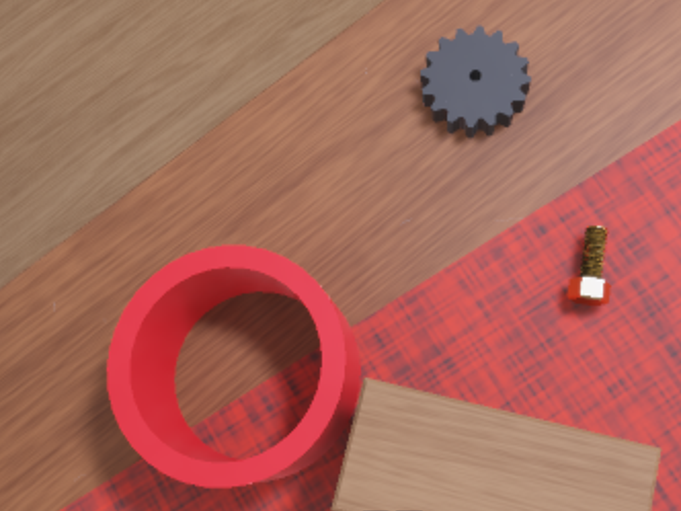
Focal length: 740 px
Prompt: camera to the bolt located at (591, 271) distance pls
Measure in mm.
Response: Approximately 315 mm.

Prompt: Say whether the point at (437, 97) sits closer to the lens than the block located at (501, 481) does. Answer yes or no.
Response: no

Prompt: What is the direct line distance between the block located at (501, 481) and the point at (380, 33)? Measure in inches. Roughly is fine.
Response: Looks like 9 in.

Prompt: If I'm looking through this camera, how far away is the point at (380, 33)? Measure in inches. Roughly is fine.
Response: The camera is 15 in from the point at (380, 33).

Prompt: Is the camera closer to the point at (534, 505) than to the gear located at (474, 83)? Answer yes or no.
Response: yes

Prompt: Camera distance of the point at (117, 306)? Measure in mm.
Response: 358 mm from the camera.

